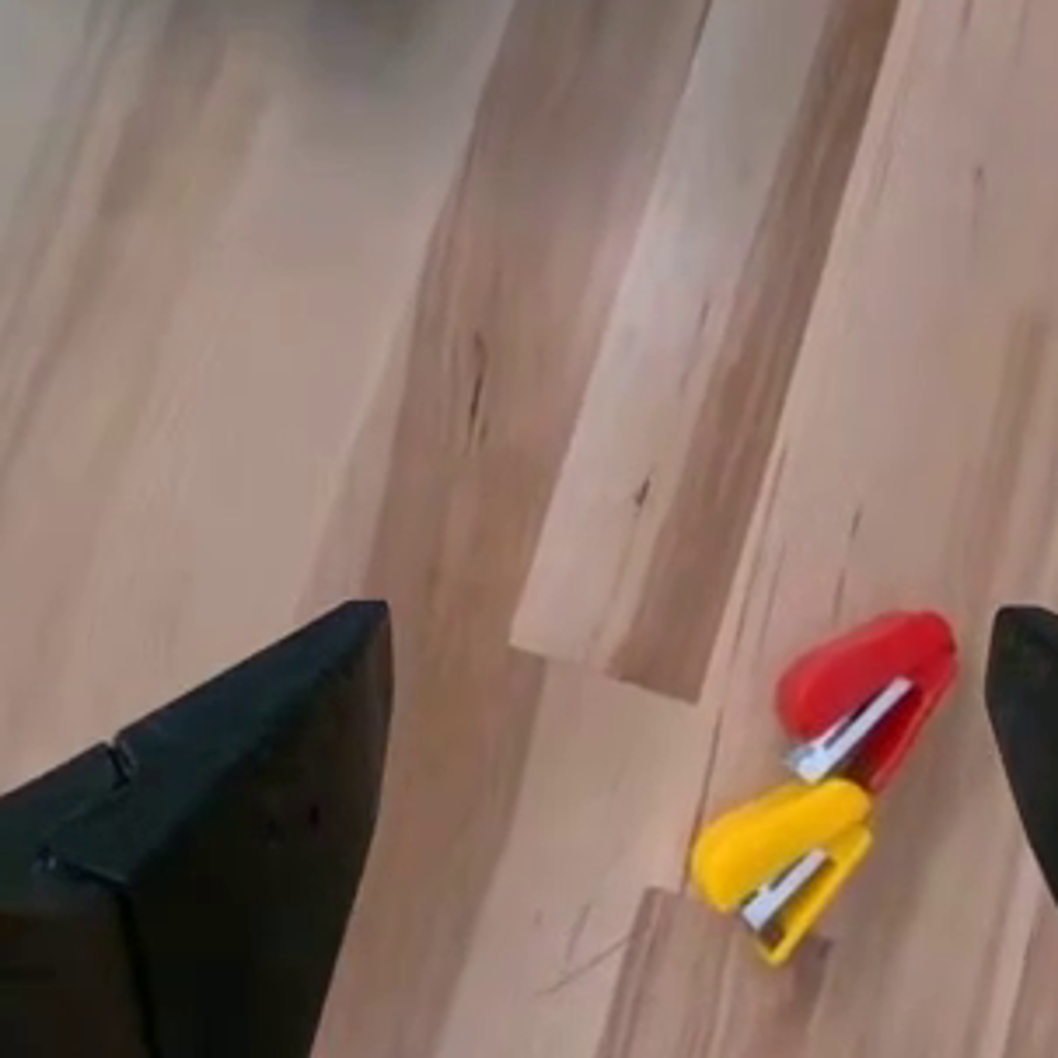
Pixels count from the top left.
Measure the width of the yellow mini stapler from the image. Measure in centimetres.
~2.4 cm
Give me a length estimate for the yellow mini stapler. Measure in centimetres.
~3.6 cm
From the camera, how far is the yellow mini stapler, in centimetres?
~23.3 cm
